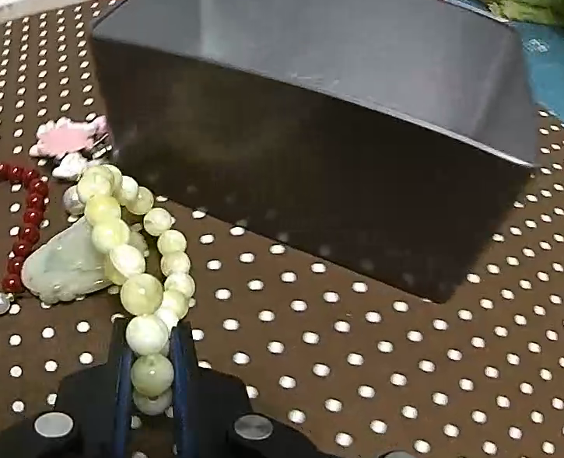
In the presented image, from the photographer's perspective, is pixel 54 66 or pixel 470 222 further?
pixel 54 66

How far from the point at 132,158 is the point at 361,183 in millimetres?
85

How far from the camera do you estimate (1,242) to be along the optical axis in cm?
15.9

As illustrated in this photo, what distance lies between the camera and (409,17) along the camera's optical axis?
0.186m

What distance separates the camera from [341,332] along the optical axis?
0.157 m

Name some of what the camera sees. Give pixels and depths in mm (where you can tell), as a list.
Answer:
- bead bracelet (141,246)
- dotted brown tablecloth (303,368): 148 mm
- dark metal box (303,144): 139 mm
- pale jade pendant (62,270): 144 mm

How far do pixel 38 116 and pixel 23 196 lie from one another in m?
0.054

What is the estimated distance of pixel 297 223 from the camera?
0.166 meters

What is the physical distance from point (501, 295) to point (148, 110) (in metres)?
0.148

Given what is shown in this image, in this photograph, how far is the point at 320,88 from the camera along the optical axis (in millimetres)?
125

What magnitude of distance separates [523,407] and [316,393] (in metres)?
0.078

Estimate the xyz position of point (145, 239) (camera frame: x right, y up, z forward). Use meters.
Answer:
(-0.048, -0.004, 0.165)

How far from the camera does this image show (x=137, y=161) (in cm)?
17.2

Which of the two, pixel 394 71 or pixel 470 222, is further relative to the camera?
pixel 394 71

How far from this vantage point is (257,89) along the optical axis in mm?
130

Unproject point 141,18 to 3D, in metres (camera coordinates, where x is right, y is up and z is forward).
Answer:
(-0.048, 0.077, 0.158)

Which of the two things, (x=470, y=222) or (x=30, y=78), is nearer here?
(x=470, y=222)

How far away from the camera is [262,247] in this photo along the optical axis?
0.174m
